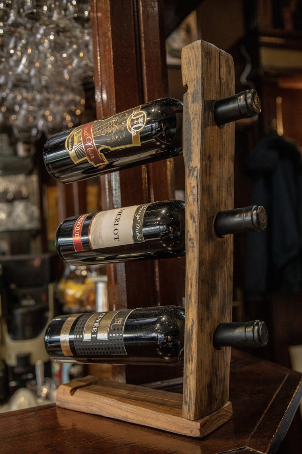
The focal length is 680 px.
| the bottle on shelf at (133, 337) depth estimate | 83.6 centimetres |
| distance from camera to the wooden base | 83.9 centimetres |
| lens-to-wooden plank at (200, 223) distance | 78.2 centimetres |
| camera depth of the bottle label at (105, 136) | 84.7 centimetres |
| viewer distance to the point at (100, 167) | 87.8 centimetres |
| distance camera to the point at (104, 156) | 85.7 centimetres |
